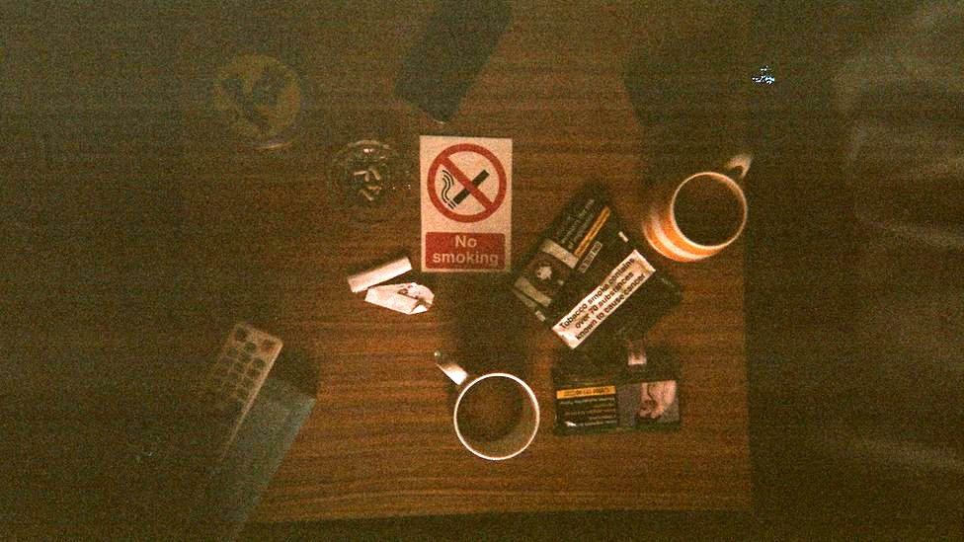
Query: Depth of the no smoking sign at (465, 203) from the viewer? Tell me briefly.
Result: The camera is 31.8 inches from the no smoking sign at (465, 203).
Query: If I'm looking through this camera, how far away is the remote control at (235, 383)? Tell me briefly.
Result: The depth is 30.2 inches.
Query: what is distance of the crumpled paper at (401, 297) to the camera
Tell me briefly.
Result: Maybe 31.4 inches.
